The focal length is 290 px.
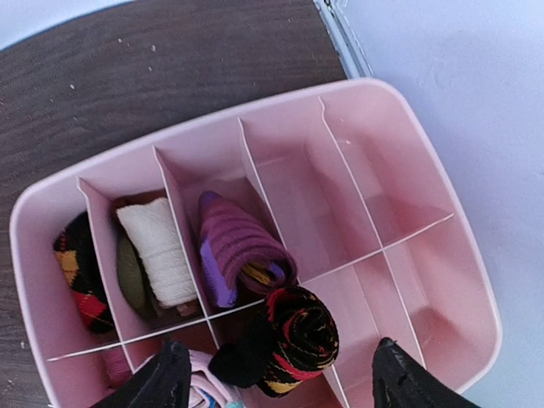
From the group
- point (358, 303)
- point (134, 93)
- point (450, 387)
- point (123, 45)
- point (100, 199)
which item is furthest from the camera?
point (123, 45)

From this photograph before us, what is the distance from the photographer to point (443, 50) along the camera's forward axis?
220 mm

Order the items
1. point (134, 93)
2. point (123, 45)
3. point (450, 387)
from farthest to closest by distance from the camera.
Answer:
1. point (123, 45)
2. point (134, 93)
3. point (450, 387)

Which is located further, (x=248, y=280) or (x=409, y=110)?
(x=409, y=110)

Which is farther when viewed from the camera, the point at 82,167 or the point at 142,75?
the point at 142,75

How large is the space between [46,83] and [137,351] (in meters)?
0.349

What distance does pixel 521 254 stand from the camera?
0.569 ft

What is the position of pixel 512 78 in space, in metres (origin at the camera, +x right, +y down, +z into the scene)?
(0.180, -0.094, 0.154)

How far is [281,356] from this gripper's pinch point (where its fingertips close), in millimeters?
59

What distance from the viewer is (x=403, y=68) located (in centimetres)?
29.1

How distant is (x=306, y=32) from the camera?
316 millimetres

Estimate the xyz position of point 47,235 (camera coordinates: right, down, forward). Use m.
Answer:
(-0.175, 0.026, 0.172)

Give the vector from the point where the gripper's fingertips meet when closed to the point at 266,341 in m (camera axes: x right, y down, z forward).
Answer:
(-0.007, 0.017, 0.046)

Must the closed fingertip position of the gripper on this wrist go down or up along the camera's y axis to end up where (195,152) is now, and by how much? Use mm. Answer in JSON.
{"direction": "up", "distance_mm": 90}

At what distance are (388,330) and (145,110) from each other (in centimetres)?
30.3

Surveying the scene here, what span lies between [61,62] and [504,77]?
493mm

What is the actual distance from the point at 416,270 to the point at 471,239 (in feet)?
0.258

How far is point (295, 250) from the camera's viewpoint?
236mm

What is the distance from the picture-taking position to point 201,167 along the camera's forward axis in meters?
0.218

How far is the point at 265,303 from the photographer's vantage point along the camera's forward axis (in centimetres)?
14.2

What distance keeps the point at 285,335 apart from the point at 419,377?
0.083 metres

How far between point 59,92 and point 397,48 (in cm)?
41.5

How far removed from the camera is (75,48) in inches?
11.41

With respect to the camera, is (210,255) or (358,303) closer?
(210,255)

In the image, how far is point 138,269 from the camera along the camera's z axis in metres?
0.186

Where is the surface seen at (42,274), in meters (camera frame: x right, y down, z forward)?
(-0.167, 0.052, 0.155)

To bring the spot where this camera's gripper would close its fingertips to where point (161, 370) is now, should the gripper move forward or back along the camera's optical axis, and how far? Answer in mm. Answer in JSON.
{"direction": "back", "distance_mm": 22}
